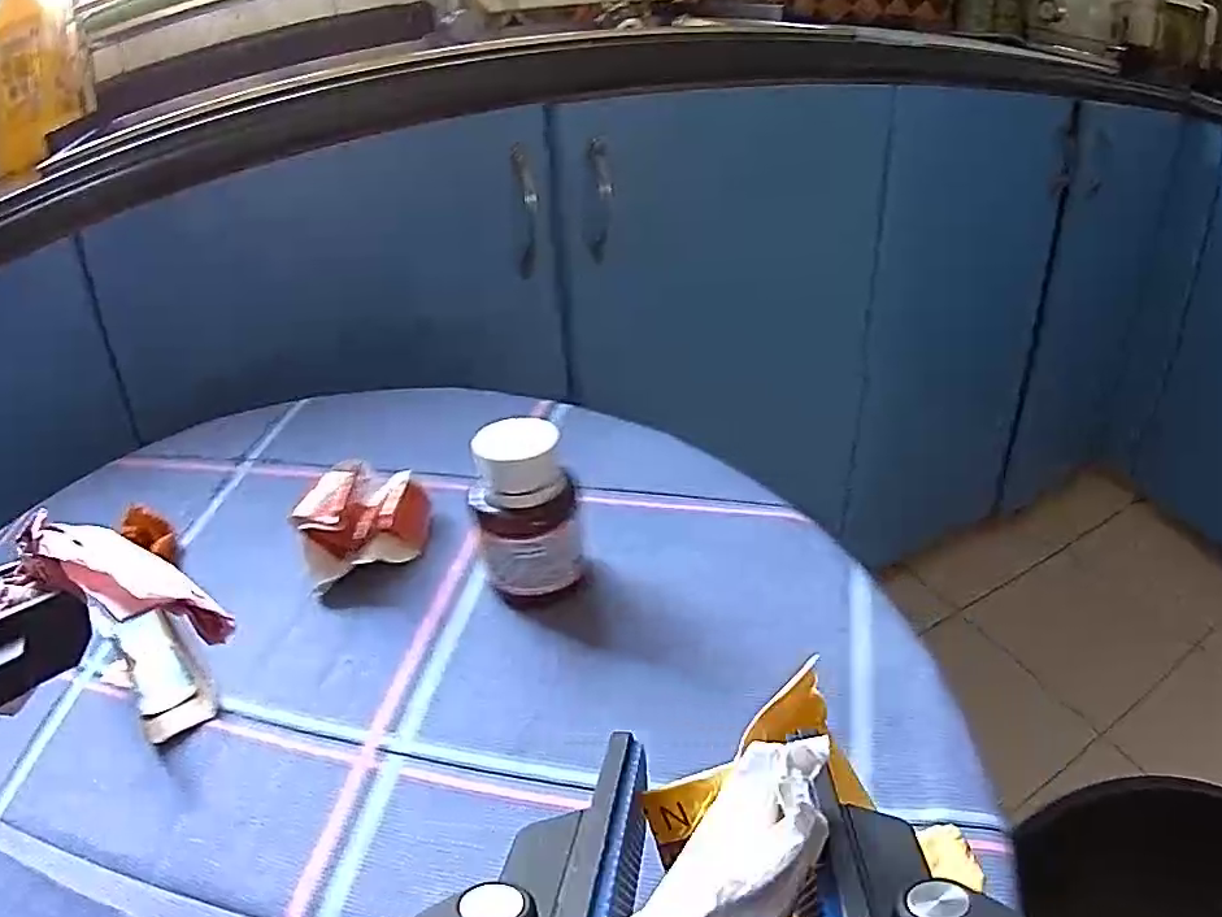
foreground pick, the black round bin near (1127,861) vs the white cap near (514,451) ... The white cap
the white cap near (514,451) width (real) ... 1.2 inches
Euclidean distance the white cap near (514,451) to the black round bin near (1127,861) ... 14.2 inches
